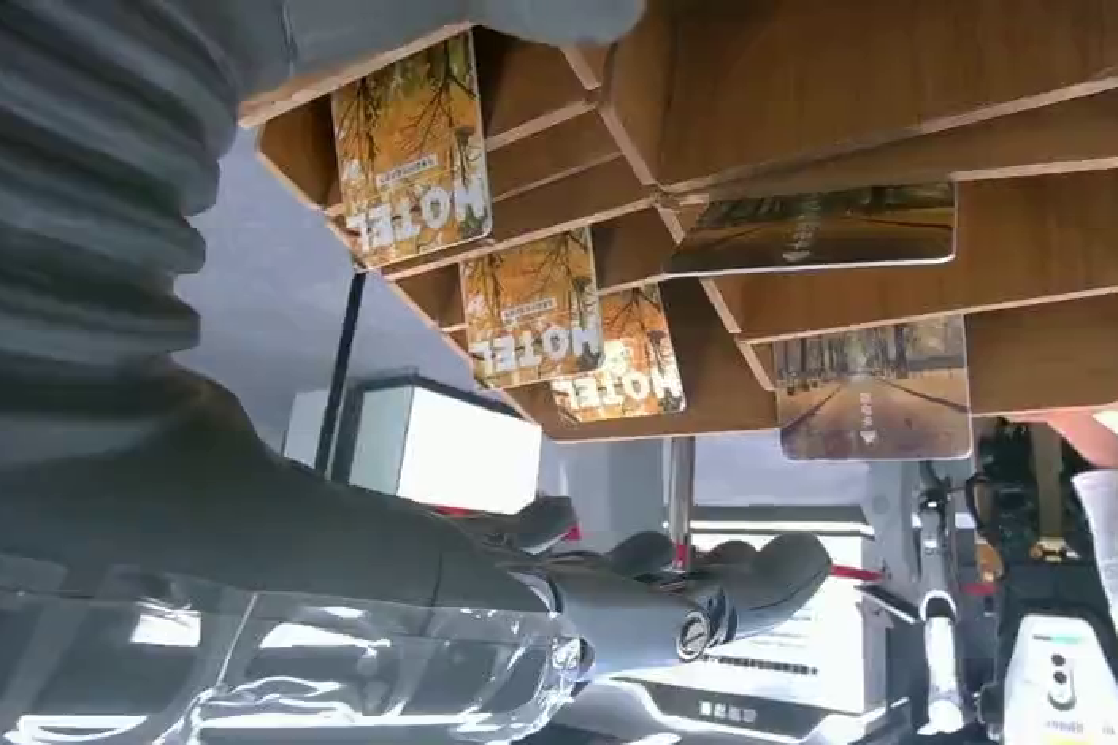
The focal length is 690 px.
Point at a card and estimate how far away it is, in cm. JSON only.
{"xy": [871, 381], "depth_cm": 19.4}
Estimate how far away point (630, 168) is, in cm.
16.8
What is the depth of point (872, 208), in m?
0.137
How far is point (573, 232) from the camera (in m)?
0.198
